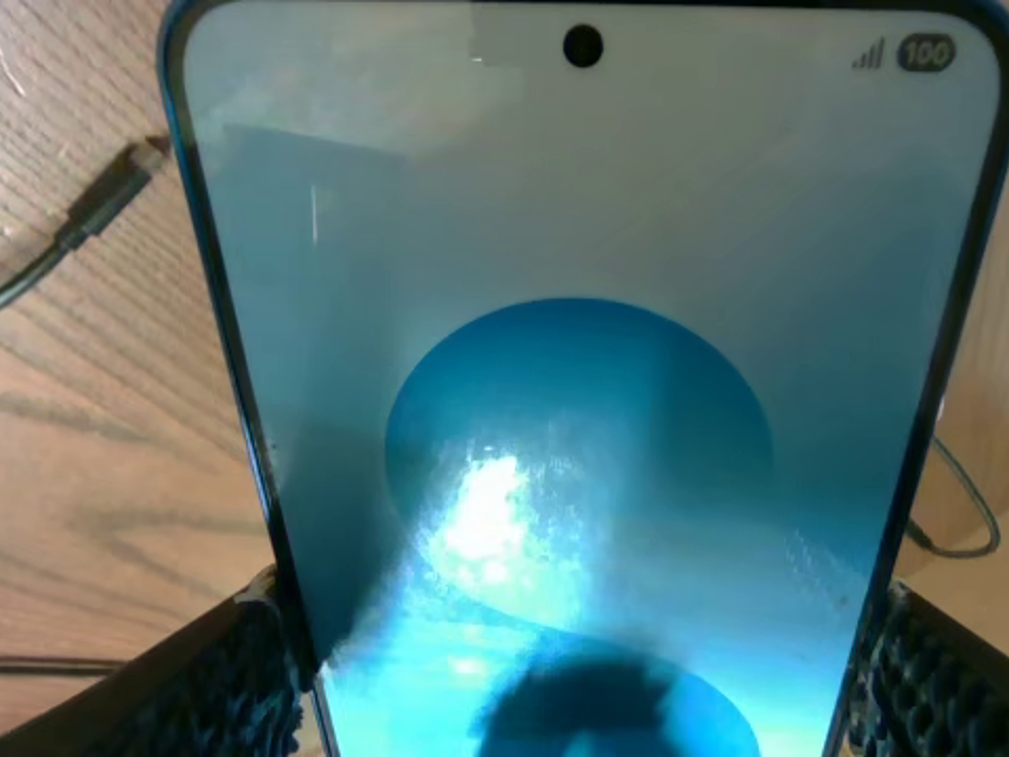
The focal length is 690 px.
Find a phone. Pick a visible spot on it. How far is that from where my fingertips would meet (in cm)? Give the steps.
Where the fingertips would meet: at (580, 621), depth: about 9.5 cm
Phone: at (593, 223), depth: about 6.7 cm
Forward = object depth - fingertip depth = 6.7 - 9.5 = -2.8 cm
Right of the fingertips: about 0.2 cm
Down from the fingertips: about -4.9 cm
Straight-line distance = sqrt(forward^2 + right^2 + down^2) = sqrt((-2.8)^2 + 0.2^2 + (-4.9)^2) = 5.6 cm
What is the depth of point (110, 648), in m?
0.319
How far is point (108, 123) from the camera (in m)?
0.184
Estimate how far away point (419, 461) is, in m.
0.080
